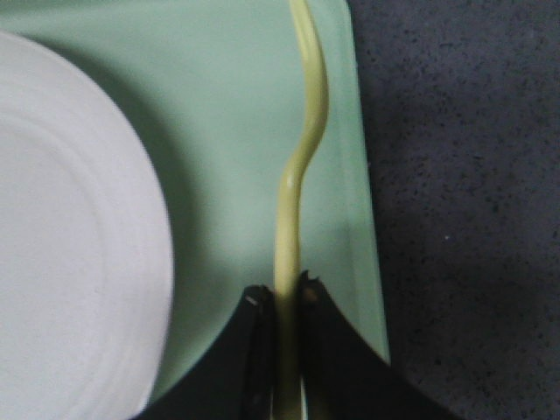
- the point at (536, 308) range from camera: 17.8 centimeters
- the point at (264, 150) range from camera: 19.0 centimeters
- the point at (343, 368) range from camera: 7.4 centimeters
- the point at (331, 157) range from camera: 18.8 centimeters
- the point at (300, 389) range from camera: 10.1 centimeters
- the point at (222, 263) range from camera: 18.4 centimeters
